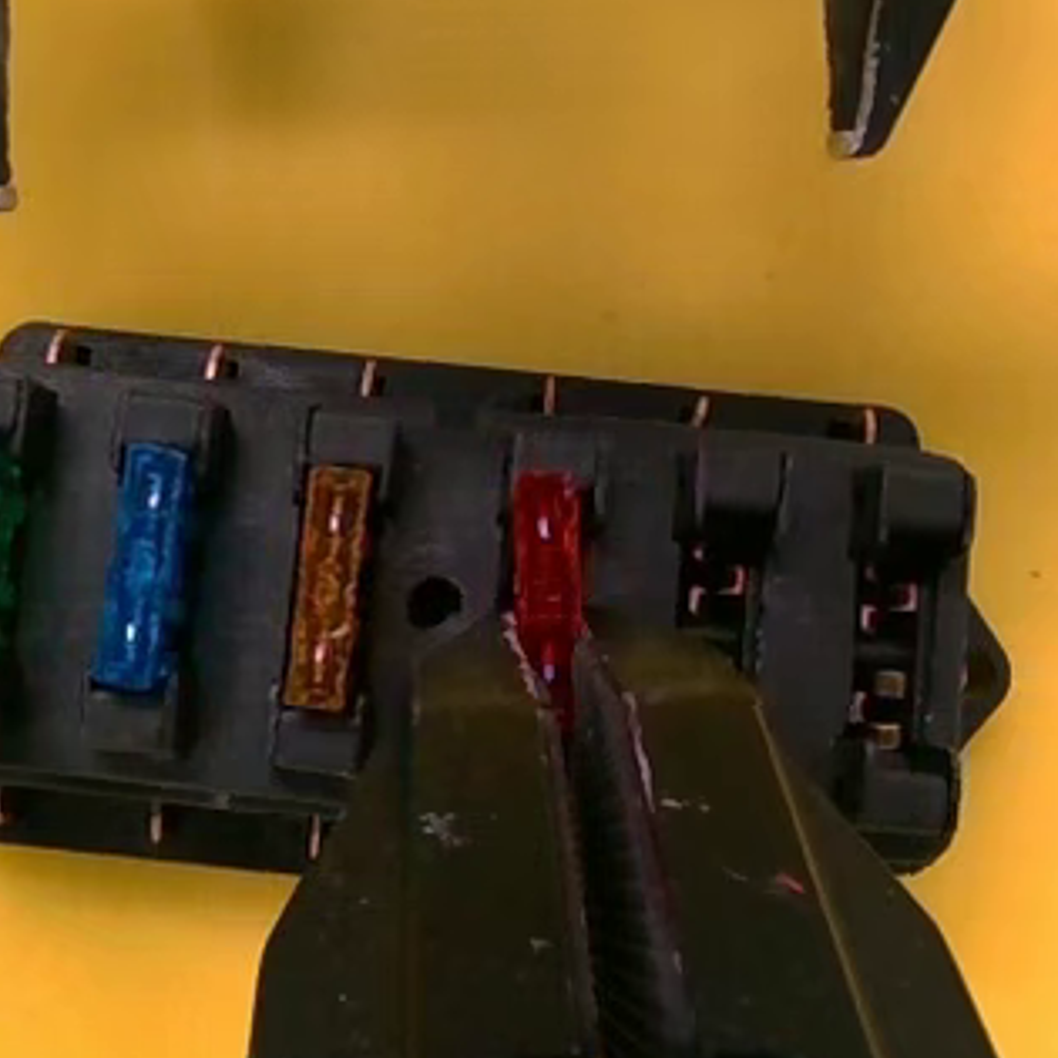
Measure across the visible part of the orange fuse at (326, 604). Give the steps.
Actual size ~ 2.2 cm
Endpoints: (315, 714), (342, 467)
Apparent size = sqrt((342 - 315)**2 + (714 - 467)**2) = 248 px
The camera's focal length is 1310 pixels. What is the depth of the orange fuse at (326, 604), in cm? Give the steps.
Depth = focal length * actual size / apparent size = 1310 * 2.2 / 248 = 11.6 cm
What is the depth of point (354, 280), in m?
0.143
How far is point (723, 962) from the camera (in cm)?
6.1
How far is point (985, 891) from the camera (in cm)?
13.2
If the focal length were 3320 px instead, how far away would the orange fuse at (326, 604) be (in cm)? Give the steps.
Depth = focal length * actual size / apparent size = 3320 * 2.2 / 248 = 29.5 cm
